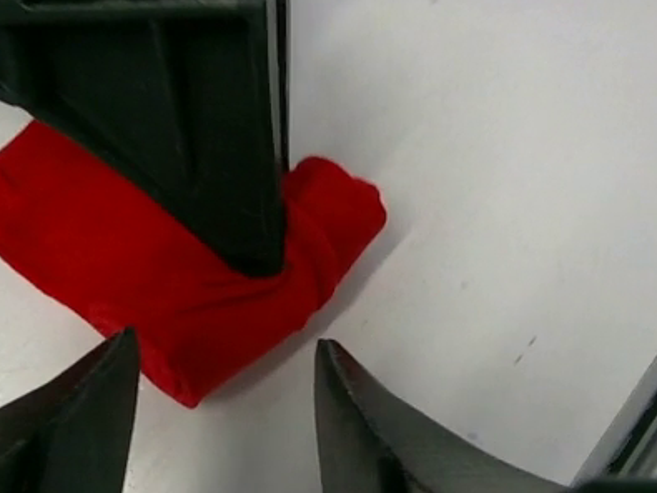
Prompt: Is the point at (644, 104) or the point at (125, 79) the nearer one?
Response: The point at (125, 79) is closer to the camera.

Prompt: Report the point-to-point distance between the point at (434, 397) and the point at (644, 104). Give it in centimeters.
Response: Around 13.7 centimeters, point to point.

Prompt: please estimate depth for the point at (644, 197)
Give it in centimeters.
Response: It's roughly 24.0 centimeters from the lens.

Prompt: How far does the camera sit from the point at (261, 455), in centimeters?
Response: 19.6 centimeters.

